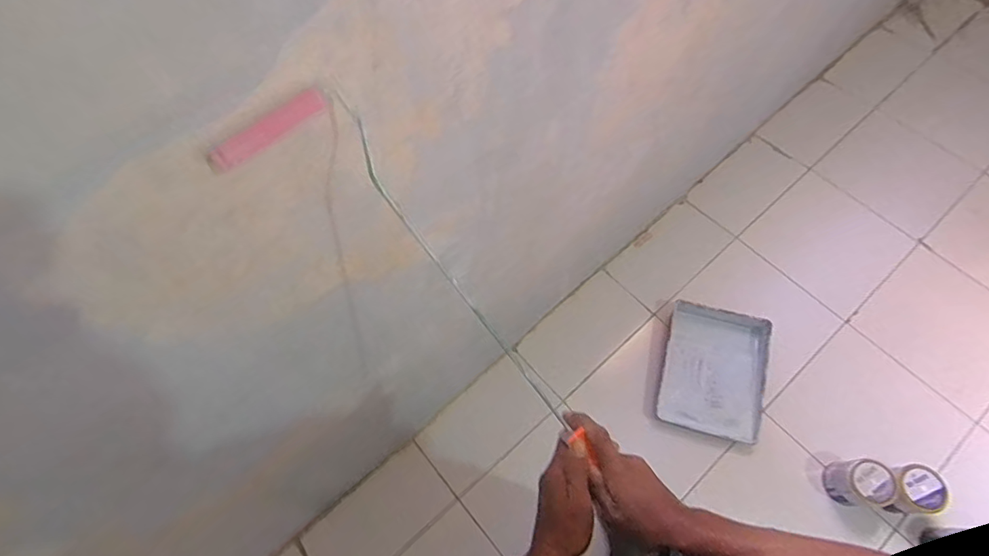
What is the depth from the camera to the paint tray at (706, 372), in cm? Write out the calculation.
Edges: (725, 309), (704, 434)
Actual span parallel to the image plane: about 37.2 cm
Span in the image = sqrt((725 - 704)^2 + (434 - 309)^2) = 127 px
Focal length: about 510 px
Distance from the camera = focal length * actual span / span in the image = 510 * 37.2 / 127 = 149.4 cm
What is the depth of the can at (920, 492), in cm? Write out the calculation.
Edges: (883, 507), (947, 507)
Actual span parallel to the image plane: about 15.9 cm
Span in the image = 947 - 883 = 64 px
Distance from the camera = focal length * actual span / span in the image = 510 * 15.9 / 64 = 126.7 cm
